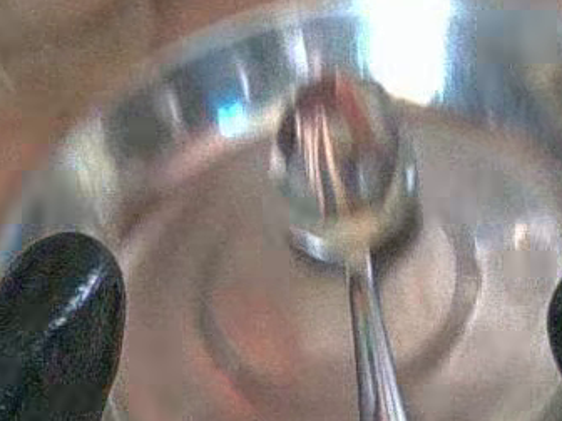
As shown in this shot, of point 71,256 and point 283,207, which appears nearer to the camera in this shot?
point 71,256

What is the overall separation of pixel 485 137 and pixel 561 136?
2.0cm

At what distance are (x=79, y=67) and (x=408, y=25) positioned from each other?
132 mm

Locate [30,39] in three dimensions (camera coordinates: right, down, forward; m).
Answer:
(-0.095, -0.065, 0.260)

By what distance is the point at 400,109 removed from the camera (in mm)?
193

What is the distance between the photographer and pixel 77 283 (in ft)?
0.289

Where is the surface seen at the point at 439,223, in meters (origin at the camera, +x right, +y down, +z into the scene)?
(0.040, 0.003, 0.171)

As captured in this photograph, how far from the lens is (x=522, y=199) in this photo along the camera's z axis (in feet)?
0.557

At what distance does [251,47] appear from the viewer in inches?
7.76

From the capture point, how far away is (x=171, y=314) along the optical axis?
17.1cm

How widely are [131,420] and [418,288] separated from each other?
7.4 cm

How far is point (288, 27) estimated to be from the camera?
19.5 cm

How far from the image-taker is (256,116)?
20.3 cm

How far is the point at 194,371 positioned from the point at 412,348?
0.052 metres

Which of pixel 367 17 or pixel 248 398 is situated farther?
pixel 367 17

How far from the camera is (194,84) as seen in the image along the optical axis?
200 millimetres

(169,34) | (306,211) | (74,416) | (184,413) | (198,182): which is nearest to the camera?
(74,416)

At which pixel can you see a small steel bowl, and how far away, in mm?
(507,353), 144 mm
